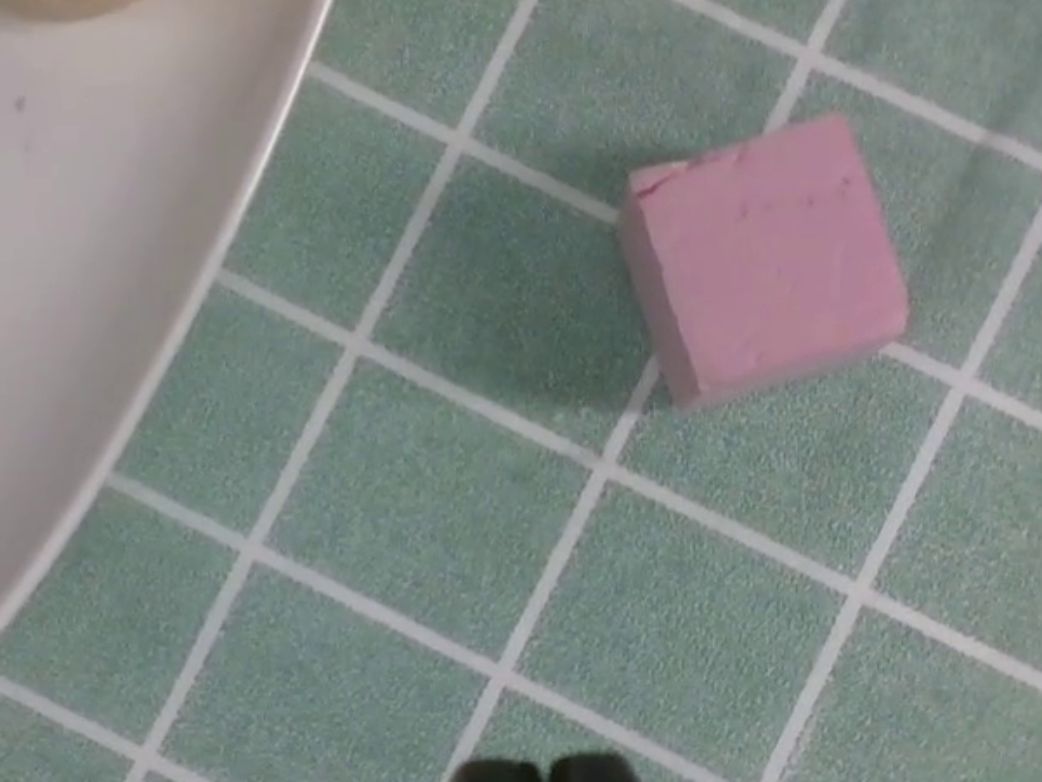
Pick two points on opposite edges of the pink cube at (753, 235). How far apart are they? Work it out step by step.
Physical span ≈ 3.6 cm
Endpoints: (726, 147), (798, 378)
Apparent span = √((798 - 726)² + (378 - 147)²) = 242 px
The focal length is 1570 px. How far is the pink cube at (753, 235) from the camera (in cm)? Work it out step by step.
Depth = focal length × physical span / apparent span = 1570 × 3.6 / 242 = 23.4 cm
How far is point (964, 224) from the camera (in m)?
0.265
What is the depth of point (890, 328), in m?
0.230
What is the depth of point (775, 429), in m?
0.264
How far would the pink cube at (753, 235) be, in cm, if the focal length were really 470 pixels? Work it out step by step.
Depth = focal length × physical span / apparent span = 470 × 3.6 / 242 = 7.0 cm
